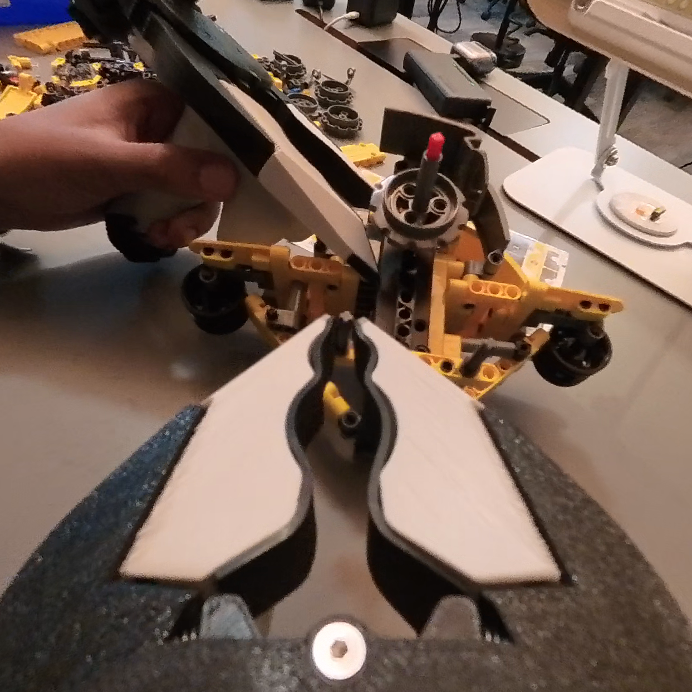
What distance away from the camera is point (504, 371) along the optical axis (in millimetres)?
200

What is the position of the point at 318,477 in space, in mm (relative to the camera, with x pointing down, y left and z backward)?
(64, 13, -212)

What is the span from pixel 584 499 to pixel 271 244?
6.82 inches

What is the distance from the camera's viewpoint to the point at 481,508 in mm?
72

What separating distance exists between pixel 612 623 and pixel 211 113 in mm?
201

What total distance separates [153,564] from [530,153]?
1.732 ft

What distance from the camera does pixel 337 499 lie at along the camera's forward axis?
0.675 feet

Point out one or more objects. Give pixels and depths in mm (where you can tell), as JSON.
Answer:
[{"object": "thin dark pin", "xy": [343, 333]}, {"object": "grey round hub", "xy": [420, 210], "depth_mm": 178}, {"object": "white stand", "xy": [654, 247], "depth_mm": 391}]

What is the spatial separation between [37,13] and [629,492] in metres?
0.663

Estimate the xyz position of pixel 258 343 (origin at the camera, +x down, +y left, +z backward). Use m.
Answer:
(0.000, 0.050, -0.258)

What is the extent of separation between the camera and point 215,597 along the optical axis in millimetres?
61

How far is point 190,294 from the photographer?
0.216m

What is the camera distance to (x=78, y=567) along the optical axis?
0.208ft

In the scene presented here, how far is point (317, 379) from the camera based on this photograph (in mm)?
105

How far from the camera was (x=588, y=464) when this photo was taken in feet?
0.786
